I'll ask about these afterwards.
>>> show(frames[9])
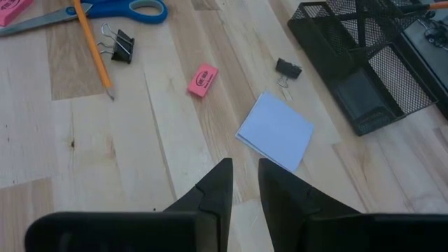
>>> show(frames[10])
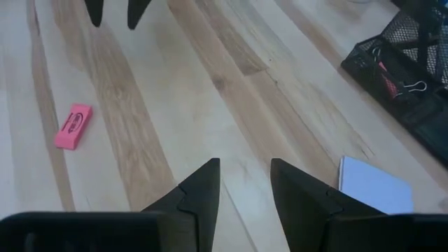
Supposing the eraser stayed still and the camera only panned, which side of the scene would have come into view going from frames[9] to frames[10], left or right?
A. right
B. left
A

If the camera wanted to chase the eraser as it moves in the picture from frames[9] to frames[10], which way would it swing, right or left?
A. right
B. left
B

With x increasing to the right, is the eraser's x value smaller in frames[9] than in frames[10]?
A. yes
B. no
B

